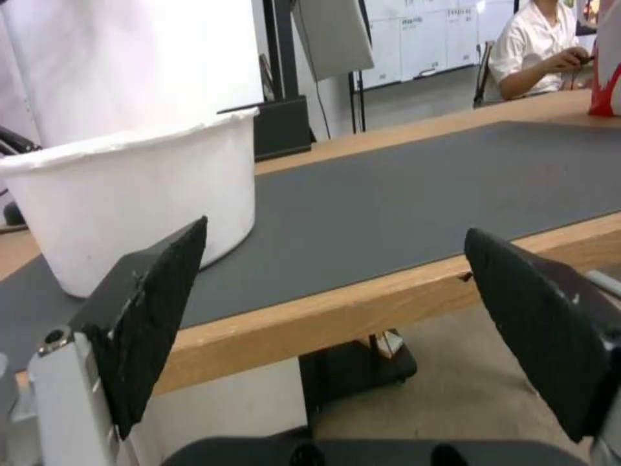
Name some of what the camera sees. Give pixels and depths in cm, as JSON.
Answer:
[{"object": "table", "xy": [337, 310], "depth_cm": 22.4}]

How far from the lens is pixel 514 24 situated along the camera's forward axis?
6.250ft

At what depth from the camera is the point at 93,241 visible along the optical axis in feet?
0.80

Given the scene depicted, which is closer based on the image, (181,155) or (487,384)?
(181,155)

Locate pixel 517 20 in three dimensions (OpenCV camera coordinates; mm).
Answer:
(1274, -983, 1908)

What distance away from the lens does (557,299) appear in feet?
0.26

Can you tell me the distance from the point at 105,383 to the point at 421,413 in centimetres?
118.9

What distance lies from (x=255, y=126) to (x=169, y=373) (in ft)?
1.81

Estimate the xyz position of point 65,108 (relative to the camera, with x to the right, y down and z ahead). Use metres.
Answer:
(-0.585, -0.225, 0.743)

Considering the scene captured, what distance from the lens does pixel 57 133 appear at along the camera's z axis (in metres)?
0.75

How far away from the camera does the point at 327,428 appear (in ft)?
3.60

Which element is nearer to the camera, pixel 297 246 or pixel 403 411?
pixel 297 246

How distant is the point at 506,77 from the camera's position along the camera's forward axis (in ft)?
6.18

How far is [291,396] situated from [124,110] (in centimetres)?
79.5

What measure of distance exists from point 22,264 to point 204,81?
1.691 ft

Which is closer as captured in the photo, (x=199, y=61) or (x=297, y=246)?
(x=297, y=246)

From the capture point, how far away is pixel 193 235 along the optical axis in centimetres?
12.0

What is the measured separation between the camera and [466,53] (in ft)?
9.77
